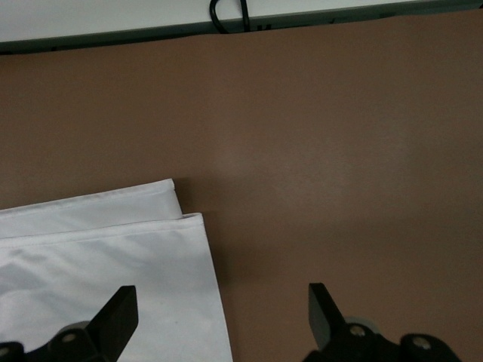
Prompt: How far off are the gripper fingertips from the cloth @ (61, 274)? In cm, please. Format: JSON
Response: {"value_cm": 21.8}

